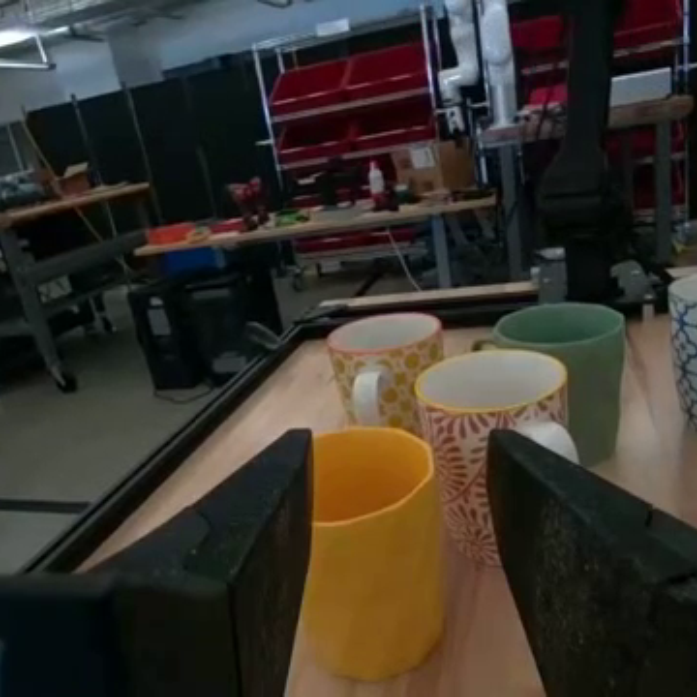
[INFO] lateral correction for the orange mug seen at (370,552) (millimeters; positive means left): +4
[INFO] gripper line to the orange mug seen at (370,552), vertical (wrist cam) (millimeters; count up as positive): -120
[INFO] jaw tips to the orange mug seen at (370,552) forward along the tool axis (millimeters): 132
